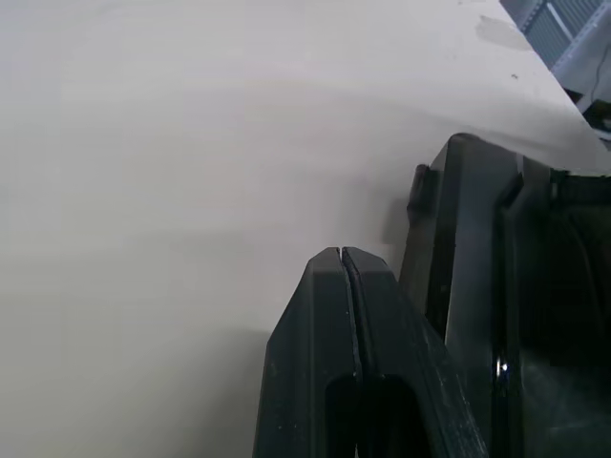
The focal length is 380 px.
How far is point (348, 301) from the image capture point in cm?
6.7

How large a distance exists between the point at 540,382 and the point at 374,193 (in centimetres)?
8.2

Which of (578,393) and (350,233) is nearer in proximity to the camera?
(578,393)

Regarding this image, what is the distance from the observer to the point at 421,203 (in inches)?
5.44

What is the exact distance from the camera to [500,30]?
0.330m

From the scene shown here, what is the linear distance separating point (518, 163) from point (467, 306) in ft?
0.279

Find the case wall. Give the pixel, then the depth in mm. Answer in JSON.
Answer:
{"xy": [473, 287], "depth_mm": 104}

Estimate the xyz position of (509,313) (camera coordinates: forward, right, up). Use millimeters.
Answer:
(102, 56, -23)

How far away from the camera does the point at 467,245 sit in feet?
0.380

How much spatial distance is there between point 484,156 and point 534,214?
0.030 meters

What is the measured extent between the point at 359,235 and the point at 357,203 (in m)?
0.016

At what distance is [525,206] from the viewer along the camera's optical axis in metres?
0.138

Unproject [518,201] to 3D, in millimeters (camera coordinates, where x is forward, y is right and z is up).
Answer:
(138, 79, 11)

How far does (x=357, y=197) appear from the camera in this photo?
14.5 cm

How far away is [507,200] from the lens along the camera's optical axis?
0.137 meters

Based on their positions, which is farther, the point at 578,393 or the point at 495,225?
the point at 495,225

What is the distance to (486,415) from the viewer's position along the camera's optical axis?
0.085 meters

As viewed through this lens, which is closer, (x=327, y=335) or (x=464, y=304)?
(x=327, y=335)
